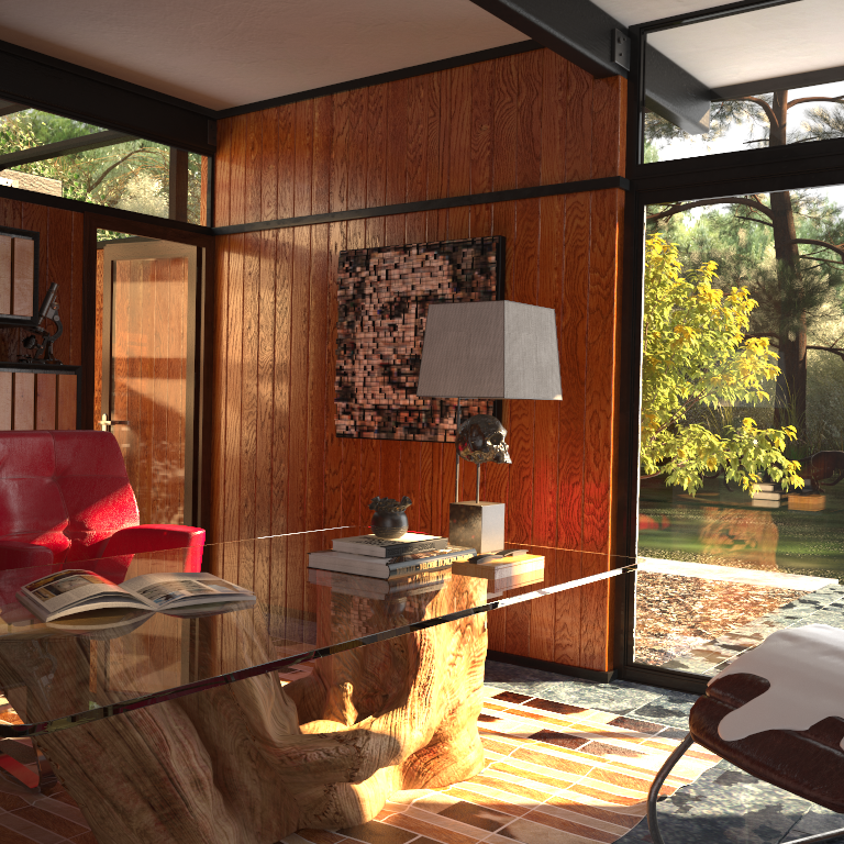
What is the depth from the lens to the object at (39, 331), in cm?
413.4
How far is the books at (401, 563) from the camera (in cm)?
262.1
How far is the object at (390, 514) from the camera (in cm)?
264.8
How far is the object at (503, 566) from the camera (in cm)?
256.2
